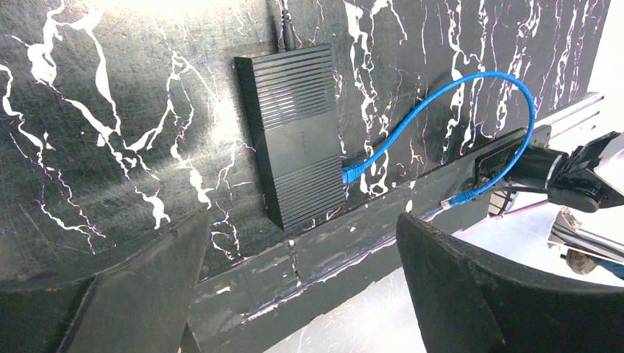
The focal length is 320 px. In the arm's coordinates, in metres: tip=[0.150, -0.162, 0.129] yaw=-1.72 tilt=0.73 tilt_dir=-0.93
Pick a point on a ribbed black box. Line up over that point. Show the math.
Ribbed black box: at (287, 79)
Where the gripper would land: (218, 152)
Offset right in the image ≈ 0.046 m
Offset up in the image ≈ 0.055 m
Image right, in the arm's axes = (cos(yaw), sin(yaw)) = (cos(-1.72), sin(-1.72)) = (-0.149, -0.989)
Image up, in the arm's axes = (-sin(yaw), cos(yaw)) = (0.989, -0.149)
Move = offset right × image right + offset up × image up = 0.046 × (-0.149, -0.989) + 0.055 × (0.989, -0.149) = (0.048, -0.054) m
Goal = tip + move = (0.150, -0.162) + (0.048, -0.054) = (0.198, -0.216) m
Length of the move = √(0.048² + (-0.054)²) = 0.072 m
Already lined up (within 0.02 m)? 0.072 ≥ 0.02, so no
